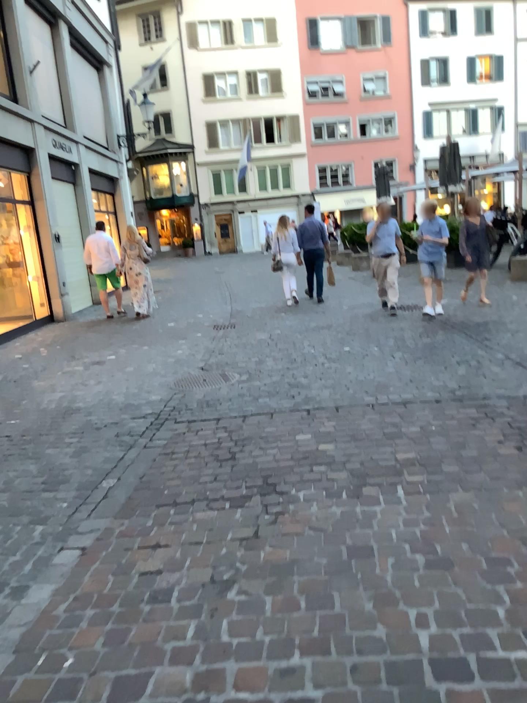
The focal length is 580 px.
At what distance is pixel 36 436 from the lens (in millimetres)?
4297

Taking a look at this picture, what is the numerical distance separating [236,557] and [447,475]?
1187mm

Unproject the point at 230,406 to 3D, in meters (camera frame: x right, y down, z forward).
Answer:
(-0.25, 0.49, 4.57)

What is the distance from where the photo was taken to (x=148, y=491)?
3197mm

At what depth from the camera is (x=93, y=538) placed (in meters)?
2.76

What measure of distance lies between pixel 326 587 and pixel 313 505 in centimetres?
66

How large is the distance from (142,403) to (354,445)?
6.94ft

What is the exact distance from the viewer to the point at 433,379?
4648 millimetres

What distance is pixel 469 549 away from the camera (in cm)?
228

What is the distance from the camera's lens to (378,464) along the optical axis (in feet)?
10.4

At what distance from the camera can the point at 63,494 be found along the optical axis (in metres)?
3.29

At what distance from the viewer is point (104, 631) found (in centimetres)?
206

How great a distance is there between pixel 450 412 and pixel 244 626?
2.36m

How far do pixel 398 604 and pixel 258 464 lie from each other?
1.48 meters

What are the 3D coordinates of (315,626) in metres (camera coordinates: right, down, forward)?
(0.18, 0.93, 1.93)

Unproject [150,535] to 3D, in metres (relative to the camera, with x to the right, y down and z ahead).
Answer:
(-0.52, 0.89, 2.70)

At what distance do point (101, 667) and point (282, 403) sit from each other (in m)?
2.75

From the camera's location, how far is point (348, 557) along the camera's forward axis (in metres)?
2.30
